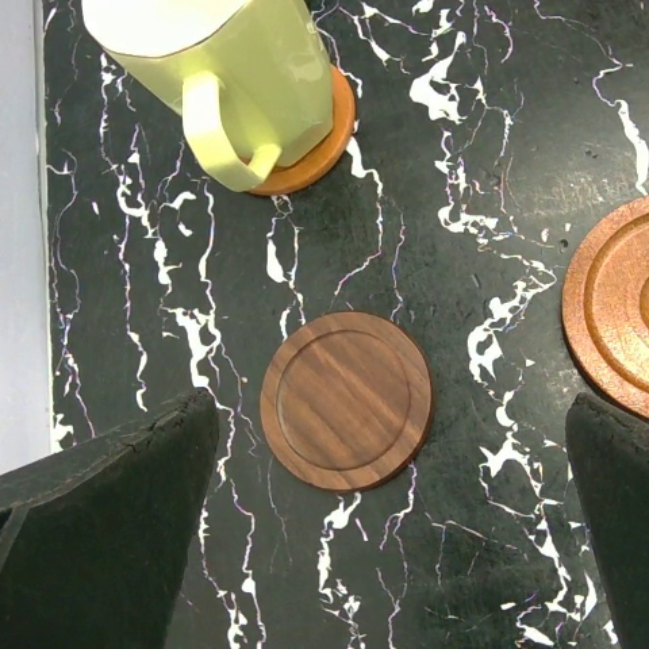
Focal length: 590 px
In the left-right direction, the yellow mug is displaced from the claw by 6 cm to the left.
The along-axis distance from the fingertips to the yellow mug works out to 15 cm.
